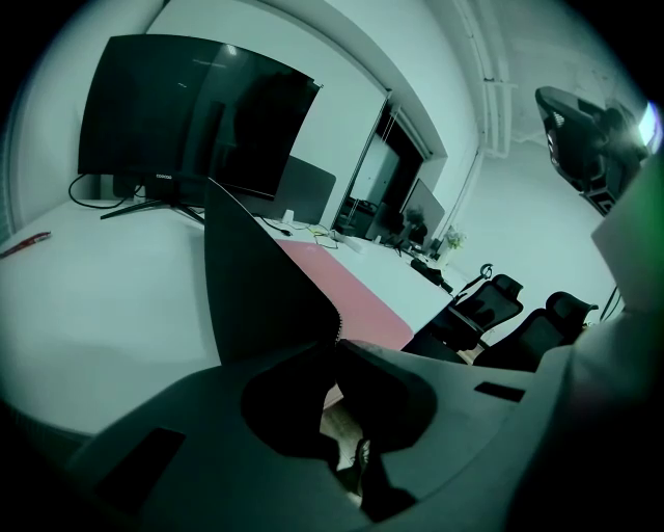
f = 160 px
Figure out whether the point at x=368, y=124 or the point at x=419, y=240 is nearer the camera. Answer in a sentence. That would be the point at x=368, y=124.
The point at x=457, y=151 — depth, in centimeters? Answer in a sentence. That's 122.1 centimetres.
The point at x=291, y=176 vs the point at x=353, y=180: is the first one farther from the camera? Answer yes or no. no
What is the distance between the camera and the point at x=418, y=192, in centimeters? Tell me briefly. Maybe 83.6 centimetres.
